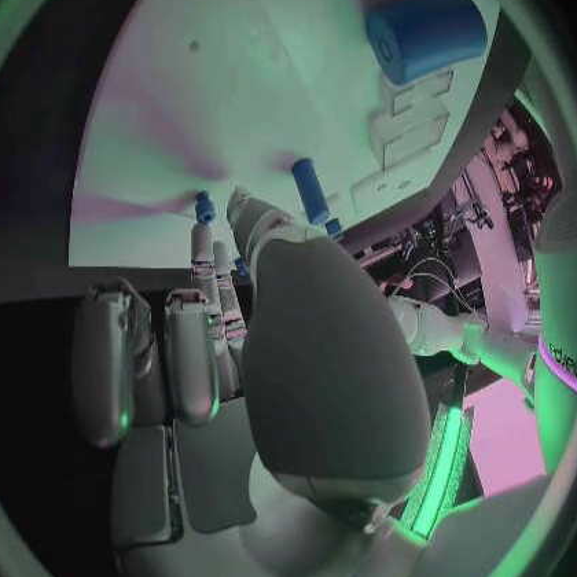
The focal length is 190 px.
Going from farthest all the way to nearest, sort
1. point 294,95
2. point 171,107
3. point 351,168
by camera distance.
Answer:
point 351,168, point 294,95, point 171,107

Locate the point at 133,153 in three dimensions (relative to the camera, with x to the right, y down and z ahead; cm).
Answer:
(-8.4, -6.1, 7.0)

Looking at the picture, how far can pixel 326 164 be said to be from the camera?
156mm

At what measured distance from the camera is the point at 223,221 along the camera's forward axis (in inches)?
6.85

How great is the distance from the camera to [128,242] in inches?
5.23

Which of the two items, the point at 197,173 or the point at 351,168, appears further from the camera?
the point at 351,168

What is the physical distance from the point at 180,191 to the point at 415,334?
472mm

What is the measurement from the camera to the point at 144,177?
8.7 centimetres

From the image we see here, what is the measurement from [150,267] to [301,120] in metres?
0.218

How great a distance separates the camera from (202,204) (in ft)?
0.368

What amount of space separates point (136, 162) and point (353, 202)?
0.816 feet

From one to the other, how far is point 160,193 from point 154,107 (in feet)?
0.188

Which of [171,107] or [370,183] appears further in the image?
[370,183]

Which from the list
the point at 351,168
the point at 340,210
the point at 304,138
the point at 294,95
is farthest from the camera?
the point at 340,210

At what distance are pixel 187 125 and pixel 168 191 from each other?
0.048 metres

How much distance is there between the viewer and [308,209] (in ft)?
0.402

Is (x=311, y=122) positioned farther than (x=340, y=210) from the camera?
No

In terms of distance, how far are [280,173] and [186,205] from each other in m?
0.082

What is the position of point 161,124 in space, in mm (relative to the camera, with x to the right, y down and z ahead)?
(-63, -68, 66)

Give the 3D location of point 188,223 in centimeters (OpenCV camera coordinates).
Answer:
(-9.1, -4.9, 15.2)

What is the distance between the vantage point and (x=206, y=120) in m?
0.079

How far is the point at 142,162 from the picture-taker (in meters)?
0.078

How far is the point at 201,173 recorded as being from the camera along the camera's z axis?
0.361ft
